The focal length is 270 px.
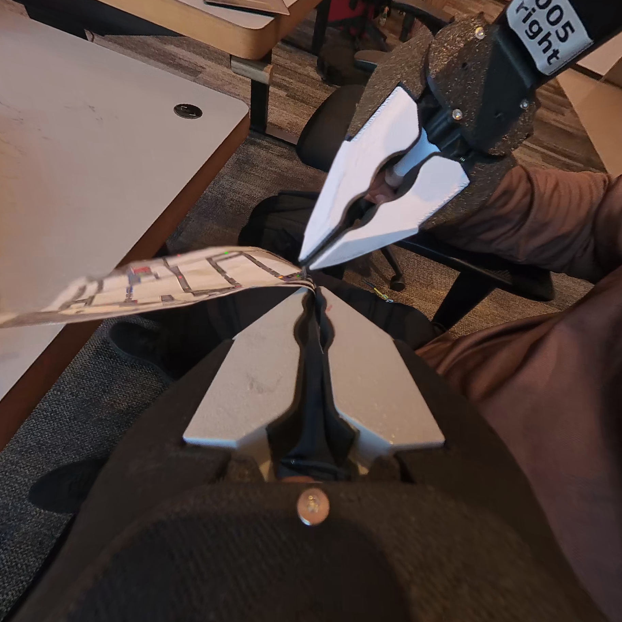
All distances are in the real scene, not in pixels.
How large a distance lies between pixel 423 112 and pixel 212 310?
1.351 ft

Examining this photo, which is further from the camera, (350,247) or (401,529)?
(350,247)

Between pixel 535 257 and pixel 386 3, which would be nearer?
pixel 535 257

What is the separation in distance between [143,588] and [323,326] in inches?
3.16

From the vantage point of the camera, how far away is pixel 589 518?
0.474ft

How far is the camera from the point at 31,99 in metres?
0.320

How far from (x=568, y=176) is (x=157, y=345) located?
0.950 metres

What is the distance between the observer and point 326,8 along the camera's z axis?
78.28 inches

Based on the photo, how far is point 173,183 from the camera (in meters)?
0.303

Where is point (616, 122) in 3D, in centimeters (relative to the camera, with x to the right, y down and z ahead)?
(349.1, -214.2, 311.2)

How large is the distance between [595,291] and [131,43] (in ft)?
8.360

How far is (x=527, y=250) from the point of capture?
31.9 cm

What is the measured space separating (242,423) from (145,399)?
89.2 cm

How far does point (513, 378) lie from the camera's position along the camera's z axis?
7.96 inches

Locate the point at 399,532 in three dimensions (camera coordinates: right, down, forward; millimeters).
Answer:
(15, 38, 46)

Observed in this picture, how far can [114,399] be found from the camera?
2.559 feet

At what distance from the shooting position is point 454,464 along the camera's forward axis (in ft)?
0.194

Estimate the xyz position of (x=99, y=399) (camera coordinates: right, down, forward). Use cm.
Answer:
(-59.0, 24.8, 77.2)

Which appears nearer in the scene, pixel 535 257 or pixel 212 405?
pixel 212 405

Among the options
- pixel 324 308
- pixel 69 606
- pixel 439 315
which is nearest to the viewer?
pixel 69 606

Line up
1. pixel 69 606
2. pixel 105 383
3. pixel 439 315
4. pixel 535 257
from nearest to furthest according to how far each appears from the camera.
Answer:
pixel 69 606 → pixel 535 257 → pixel 439 315 → pixel 105 383

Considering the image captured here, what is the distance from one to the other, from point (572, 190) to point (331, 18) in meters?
2.870

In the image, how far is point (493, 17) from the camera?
422.3 cm
